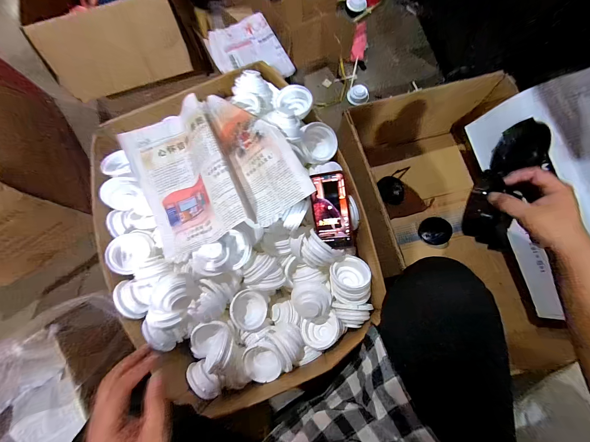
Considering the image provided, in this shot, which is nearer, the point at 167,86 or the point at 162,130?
the point at 162,130

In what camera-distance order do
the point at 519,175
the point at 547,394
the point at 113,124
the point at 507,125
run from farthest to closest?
the point at 507,125 → the point at 113,124 → the point at 547,394 → the point at 519,175

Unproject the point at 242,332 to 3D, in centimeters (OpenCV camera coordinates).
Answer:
(-11.6, 24.8, 55.2)

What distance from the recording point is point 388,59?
1150 millimetres

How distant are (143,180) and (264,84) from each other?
32.6cm

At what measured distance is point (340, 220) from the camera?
515 millimetres

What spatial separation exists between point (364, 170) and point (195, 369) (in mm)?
583

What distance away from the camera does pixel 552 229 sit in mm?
313

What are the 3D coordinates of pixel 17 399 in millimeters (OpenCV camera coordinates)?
(-645, 415, 579)

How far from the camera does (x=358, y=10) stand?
1060 millimetres

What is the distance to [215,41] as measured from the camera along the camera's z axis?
0.830m

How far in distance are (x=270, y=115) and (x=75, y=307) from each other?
591 millimetres

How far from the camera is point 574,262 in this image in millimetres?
303

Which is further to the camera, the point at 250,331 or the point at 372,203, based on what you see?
the point at 372,203

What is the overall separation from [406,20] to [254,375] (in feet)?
4.635

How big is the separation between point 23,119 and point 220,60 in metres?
0.603

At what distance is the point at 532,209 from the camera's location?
1.054 feet

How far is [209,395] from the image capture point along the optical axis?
1.623 feet

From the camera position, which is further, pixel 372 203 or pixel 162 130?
pixel 372 203

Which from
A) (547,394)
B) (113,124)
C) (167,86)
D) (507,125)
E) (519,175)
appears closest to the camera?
(519,175)

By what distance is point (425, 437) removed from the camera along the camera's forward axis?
0.314m

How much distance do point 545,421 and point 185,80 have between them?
1351 mm

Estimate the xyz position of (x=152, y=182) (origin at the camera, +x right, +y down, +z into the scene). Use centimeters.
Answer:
(-28.1, -7.6, 49.2)
